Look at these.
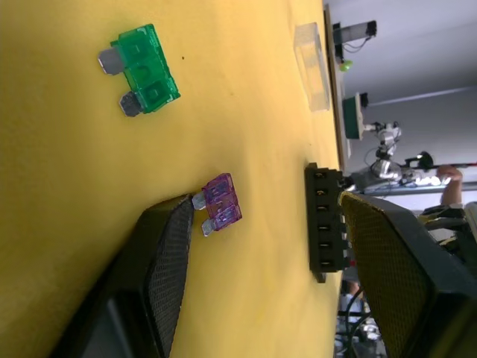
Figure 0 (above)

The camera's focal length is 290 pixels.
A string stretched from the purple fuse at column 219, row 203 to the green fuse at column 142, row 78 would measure 45 millimetres.
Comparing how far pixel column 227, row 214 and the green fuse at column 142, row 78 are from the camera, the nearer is the green fuse at column 142, row 78.
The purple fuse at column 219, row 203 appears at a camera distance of 98 millimetres.
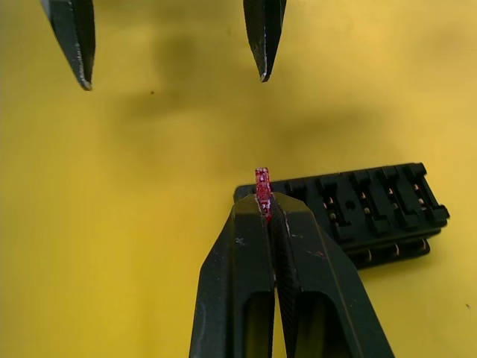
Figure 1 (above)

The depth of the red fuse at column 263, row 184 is 101 millimetres.
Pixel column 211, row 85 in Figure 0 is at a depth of 110 millimetres.
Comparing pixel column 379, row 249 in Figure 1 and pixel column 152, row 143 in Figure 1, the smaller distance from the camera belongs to pixel column 379, row 249 in Figure 1.
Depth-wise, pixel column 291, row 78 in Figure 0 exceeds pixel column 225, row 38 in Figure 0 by 118 millimetres.
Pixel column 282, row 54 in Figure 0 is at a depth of 219 millimetres.
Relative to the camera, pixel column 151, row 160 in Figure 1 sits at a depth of 150 millimetres.
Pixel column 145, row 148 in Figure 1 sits 153 millimetres from the camera.
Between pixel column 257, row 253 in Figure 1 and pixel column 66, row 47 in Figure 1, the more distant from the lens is pixel column 66, row 47 in Figure 1.
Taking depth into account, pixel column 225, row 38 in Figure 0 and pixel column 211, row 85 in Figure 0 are 29 millimetres apart.
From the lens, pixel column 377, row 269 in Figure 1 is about 137 millimetres away.
